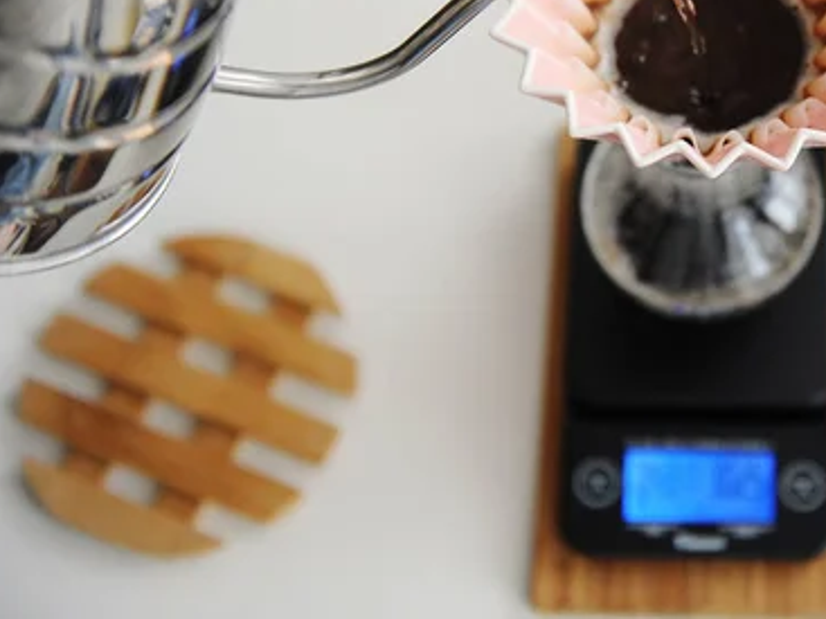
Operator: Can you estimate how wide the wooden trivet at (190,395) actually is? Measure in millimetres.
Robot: The wooden trivet at (190,395): about 146 millimetres.
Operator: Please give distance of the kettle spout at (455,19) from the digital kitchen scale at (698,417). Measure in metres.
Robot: Close to 0.261 metres.
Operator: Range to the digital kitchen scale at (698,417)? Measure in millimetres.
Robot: 875 millimetres or so.
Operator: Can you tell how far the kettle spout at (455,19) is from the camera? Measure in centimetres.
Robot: I'd say 67.9 centimetres.
